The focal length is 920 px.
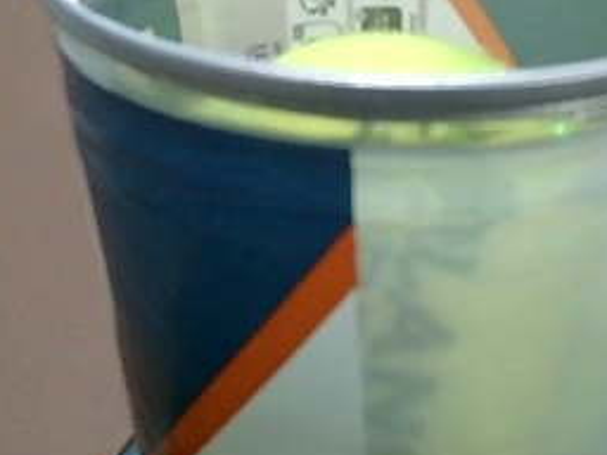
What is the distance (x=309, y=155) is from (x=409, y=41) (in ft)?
0.193

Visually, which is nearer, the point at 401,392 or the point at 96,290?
the point at 401,392

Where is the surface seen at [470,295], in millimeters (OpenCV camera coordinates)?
(16, 6, 85)

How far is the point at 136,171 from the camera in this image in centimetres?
9.0

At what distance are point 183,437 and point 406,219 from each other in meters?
0.044

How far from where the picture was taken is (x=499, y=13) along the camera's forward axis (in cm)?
13.1

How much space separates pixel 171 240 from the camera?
0.092 meters

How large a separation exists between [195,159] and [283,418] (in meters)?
0.030

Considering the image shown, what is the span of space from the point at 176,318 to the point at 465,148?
1.48 inches

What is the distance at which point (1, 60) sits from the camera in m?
0.488

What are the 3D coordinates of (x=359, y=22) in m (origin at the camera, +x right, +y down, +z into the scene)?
(0.008, -0.031, 0.135)

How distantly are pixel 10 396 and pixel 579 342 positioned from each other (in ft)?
0.919

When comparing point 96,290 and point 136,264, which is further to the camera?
point 96,290

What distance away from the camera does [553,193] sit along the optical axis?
80mm

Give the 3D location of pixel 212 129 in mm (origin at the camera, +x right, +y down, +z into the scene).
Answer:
(-8, -9, 81)

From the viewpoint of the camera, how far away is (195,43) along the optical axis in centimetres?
12.4

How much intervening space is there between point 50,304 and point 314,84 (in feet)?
1.016

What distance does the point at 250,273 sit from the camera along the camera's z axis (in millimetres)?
88

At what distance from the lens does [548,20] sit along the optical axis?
0.417 ft

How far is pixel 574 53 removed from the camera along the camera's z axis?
12.6 cm
